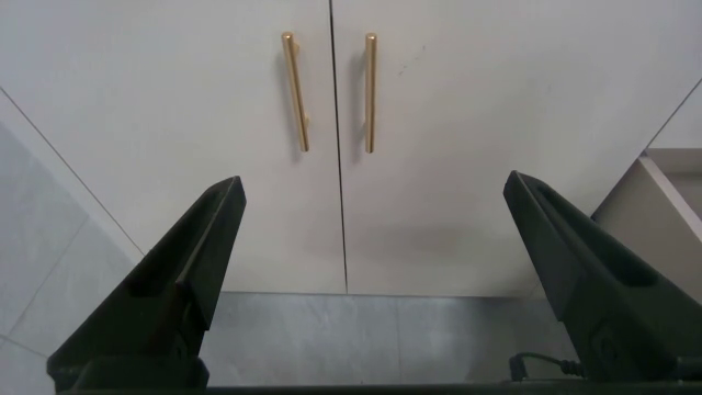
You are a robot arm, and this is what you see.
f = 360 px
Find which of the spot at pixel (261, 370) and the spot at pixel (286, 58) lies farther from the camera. The spot at pixel (261, 370)
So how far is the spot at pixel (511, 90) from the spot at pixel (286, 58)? 23 centimeters
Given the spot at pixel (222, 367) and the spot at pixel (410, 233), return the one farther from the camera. The spot at pixel (222, 367)
